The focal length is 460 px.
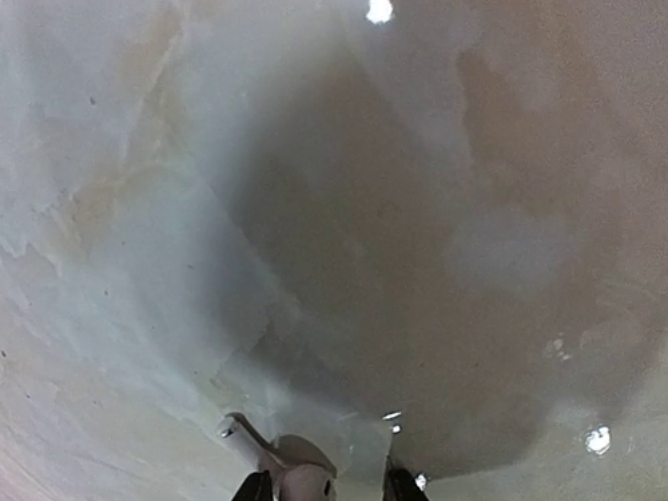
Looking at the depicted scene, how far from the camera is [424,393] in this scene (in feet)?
0.256

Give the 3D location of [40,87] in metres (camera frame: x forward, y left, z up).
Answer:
(0.066, 0.052, 0.030)

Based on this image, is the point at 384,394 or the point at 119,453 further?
the point at 119,453

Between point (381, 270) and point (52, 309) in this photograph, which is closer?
point (381, 270)

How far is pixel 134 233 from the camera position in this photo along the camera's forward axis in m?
0.077

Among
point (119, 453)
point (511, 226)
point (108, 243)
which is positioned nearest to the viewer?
point (511, 226)

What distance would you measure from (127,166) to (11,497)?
0.368 meters

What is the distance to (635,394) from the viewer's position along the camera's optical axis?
6.6 cm

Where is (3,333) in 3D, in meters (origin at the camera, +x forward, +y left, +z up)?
(0.114, 0.103, -0.025)

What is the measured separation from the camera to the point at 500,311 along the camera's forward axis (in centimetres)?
6.6

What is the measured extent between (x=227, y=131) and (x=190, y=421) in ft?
0.246

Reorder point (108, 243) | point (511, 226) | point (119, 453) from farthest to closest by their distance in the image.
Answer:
point (119, 453)
point (108, 243)
point (511, 226)

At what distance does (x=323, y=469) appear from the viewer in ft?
0.315

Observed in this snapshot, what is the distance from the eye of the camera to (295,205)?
6.6 cm

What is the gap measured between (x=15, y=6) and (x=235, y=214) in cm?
5.7

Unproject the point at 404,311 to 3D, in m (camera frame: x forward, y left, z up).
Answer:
(0.070, -0.011, -0.010)

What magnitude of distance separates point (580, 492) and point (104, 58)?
0.127m

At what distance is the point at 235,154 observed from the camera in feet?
0.210

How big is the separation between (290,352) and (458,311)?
0.031 m

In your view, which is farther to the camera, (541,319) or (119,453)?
(119,453)

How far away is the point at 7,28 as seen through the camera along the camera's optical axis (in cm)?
6.2

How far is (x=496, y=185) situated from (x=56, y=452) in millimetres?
190

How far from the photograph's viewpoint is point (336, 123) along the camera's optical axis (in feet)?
0.191
